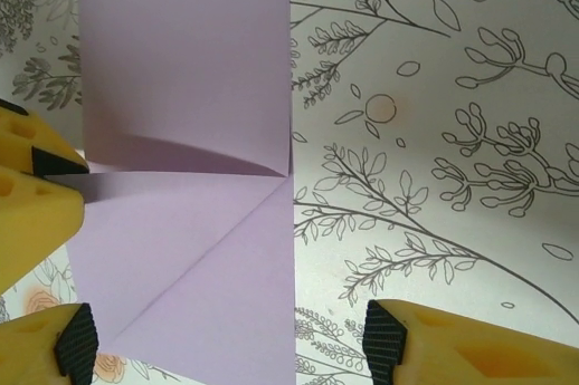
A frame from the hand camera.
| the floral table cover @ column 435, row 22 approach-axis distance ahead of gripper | 5.6 cm |
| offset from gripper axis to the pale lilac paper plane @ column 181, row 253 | 1.8 cm to the left; 3.9 cm down |
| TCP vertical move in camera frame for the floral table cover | up |
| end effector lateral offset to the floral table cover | 5.8 cm to the right |
